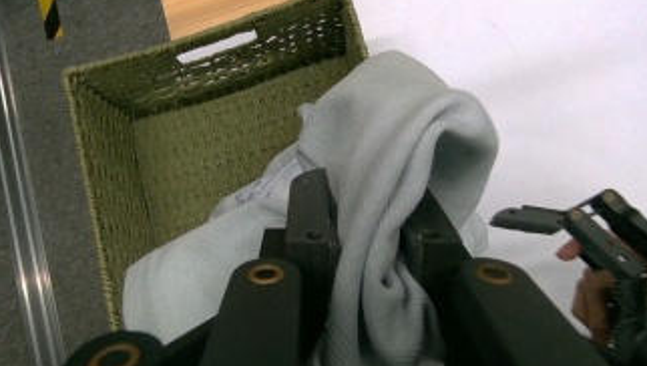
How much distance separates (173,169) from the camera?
46.5 cm

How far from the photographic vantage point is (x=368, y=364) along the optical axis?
84mm

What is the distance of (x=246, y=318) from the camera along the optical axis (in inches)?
2.49

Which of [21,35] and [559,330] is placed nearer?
[559,330]

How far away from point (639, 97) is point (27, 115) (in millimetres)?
1320

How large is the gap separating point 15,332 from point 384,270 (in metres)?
1.313

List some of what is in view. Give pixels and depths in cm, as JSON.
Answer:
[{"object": "basket", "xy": [183, 129], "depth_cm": 47.1}, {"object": "bunched garment", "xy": [402, 141], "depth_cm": 8.9}]

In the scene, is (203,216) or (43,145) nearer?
(203,216)

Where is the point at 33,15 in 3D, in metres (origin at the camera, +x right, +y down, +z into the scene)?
(-0.814, -0.471, 1.181)

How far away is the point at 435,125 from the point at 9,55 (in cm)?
144.0

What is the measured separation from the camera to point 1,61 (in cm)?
115.7

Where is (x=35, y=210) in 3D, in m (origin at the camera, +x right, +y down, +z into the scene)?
(-0.748, 0.070, 1.098)

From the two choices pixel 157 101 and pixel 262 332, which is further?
pixel 157 101

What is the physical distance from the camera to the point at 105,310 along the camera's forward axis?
1.074 m

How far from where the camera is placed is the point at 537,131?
0.458 m

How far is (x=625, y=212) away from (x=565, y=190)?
7.64 inches

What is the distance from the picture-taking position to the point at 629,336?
0.808ft

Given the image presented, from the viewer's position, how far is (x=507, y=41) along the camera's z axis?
0.472 metres
